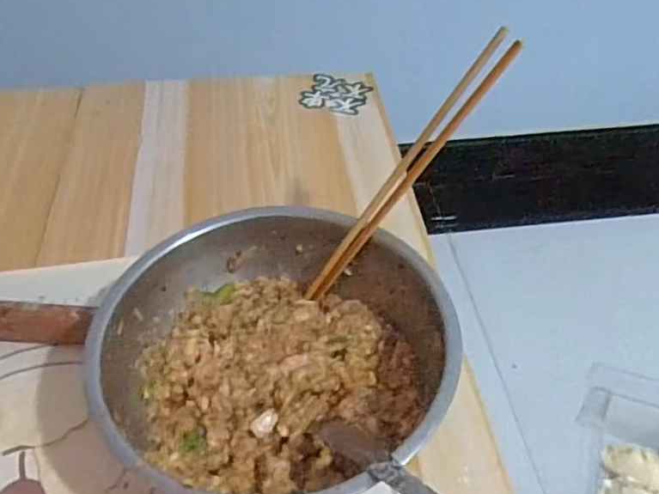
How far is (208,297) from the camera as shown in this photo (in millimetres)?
484

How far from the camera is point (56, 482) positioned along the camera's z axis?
405mm

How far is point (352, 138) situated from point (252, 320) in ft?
0.977

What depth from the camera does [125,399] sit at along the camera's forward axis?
1.353 feet

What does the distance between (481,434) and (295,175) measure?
12.66 inches

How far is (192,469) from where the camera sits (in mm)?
395

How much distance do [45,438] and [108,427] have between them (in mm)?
110

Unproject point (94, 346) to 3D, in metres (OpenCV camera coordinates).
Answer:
(-0.147, 0.062, 0.390)

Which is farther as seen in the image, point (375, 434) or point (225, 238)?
point (225, 238)

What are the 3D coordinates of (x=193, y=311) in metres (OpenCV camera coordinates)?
(-0.104, 0.049, 0.477)

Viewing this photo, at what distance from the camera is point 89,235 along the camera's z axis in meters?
0.575

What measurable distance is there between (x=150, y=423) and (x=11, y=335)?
14.1cm

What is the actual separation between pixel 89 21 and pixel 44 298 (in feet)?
3.580

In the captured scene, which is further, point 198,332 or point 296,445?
point 198,332

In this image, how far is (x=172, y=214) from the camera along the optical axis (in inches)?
23.46

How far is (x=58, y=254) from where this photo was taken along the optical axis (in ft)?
1.823

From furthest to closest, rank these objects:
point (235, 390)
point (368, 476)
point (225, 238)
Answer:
point (225, 238) > point (235, 390) > point (368, 476)

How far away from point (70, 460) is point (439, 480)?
24.6 cm

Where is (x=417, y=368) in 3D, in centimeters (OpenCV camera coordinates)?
(6.2, 8.6, 43.4)

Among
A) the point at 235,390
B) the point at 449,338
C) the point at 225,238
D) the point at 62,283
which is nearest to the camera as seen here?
the point at 449,338

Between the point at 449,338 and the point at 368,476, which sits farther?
the point at 449,338

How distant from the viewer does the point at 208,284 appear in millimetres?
488

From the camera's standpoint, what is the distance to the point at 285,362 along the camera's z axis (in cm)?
43.0
